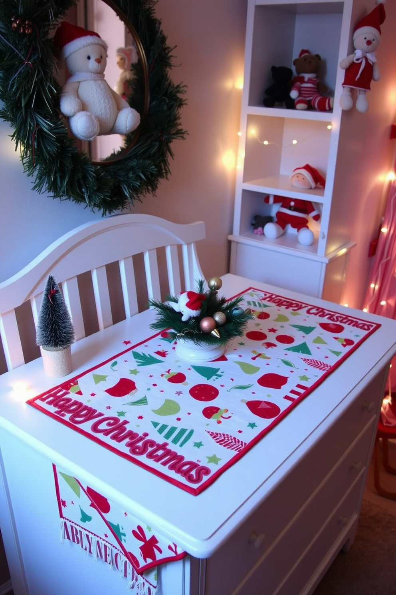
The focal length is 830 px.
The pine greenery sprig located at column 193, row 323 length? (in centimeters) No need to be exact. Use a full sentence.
The real-world length of the pine greenery sprig located at column 193, row 323 comes to approximately 25 cm.

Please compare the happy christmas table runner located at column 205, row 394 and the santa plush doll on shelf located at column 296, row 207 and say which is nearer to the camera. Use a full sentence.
In the depth comparison of the happy christmas table runner located at column 205, row 394 and the santa plush doll on shelf located at column 296, row 207, the closer one is the happy christmas table runner.

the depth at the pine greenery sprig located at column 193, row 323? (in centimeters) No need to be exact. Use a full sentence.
From the lens, the pine greenery sprig located at column 193, row 323 is about 204 cm away.

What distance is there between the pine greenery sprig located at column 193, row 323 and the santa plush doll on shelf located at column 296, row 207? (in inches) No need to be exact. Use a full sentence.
Measured in 3D, the distance from the pine greenery sprig located at column 193, row 323 to the santa plush doll on shelf located at column 296, row 207 is 40 in.

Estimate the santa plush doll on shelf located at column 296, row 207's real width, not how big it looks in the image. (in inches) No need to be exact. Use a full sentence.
The santa plush doll on shelf located at column 296, row 207 has a width of 8 in.

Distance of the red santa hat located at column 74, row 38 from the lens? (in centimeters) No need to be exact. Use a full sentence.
The red santa hat located at column 74, row 38 appears at a camera distance of 203 cm.

